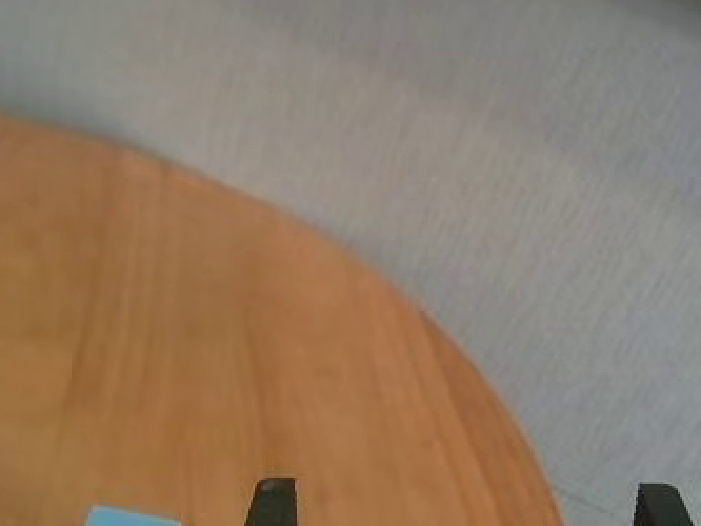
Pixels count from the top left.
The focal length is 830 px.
Quick one: depth of point column 531, row 280? Report lengths in cm. Roughly is fine. Number only.
=> 54
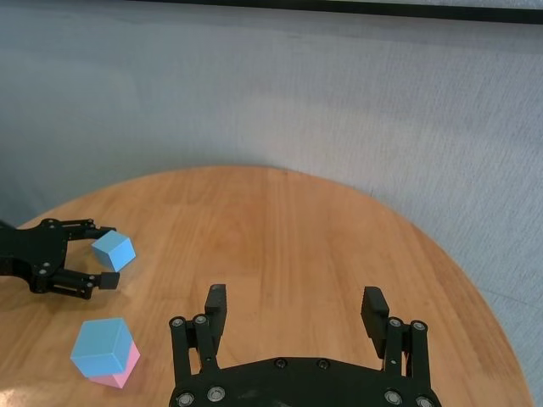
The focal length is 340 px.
Quick one: depth of point column 39, row 30? Report lengths in cm. Roughly is fine. Number only.
=> 68
